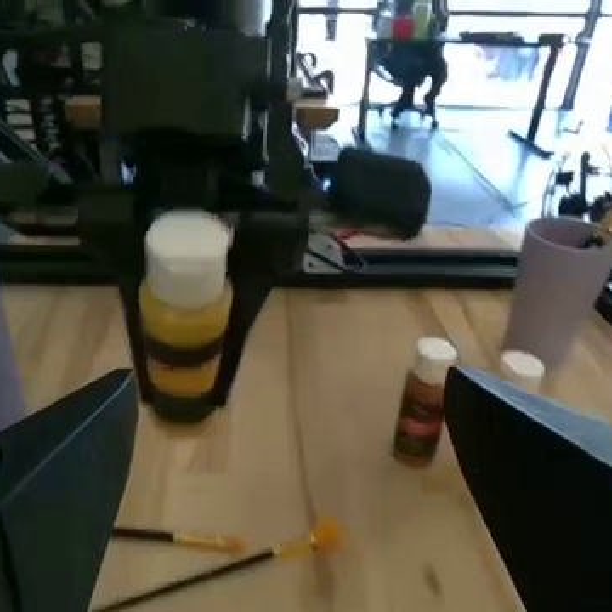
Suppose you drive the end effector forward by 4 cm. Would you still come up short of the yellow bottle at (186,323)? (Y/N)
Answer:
Y
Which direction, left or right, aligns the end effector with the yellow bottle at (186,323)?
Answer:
Easy: left.
